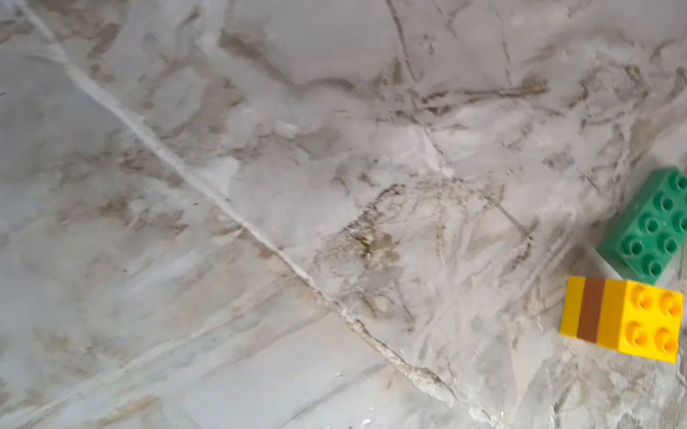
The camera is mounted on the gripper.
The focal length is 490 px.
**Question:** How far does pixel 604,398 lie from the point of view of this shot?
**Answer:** 266 mm

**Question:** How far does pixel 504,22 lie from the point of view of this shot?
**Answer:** 278 mm

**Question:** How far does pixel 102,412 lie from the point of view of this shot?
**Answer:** 254 mm

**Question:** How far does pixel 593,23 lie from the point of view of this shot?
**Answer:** 281 mm

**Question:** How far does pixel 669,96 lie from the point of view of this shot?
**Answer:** 281 mm

